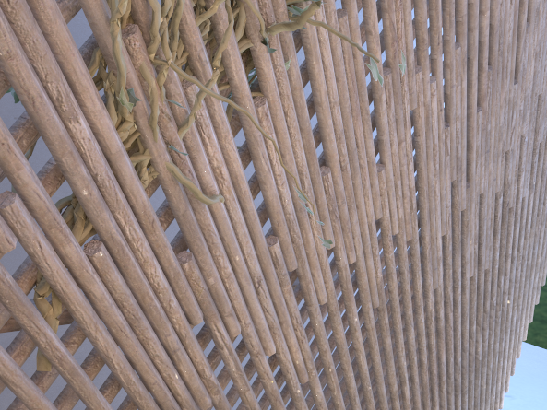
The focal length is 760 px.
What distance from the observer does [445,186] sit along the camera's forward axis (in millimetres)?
2573

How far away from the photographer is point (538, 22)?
299cm

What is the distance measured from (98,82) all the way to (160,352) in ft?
1.50

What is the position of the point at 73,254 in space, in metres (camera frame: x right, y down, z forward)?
(-0.30, 0.08, 1.21)

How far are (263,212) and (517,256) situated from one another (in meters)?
2.36

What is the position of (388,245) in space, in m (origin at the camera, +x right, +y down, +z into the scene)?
(0.33, 0.11, 2.30)

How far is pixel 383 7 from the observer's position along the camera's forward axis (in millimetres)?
1962

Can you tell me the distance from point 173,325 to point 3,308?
14.5 inches

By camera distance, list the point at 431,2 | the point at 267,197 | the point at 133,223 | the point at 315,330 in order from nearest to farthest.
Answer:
the point at 133,223 < the point at 267,197 < the point at 315,330 < the point at 431,2

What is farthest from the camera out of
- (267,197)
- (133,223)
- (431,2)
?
(431,2)

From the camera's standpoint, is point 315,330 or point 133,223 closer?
point 133,223

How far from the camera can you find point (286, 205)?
1739 mm

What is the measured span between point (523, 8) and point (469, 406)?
1.92m

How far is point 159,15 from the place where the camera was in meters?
1.27

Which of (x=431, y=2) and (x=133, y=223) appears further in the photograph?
(x=431, y=2)

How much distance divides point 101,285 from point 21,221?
0.64 feet

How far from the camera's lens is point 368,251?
7.13 ft

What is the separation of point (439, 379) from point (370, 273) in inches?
47.8

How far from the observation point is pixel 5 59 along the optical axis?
3.52ft

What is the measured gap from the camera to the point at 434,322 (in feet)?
9.39

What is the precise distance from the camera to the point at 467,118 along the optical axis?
2.66 metres

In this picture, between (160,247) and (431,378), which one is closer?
(160,247)

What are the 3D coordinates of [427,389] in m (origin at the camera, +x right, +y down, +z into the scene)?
(0.63, 0.71, 3.04)
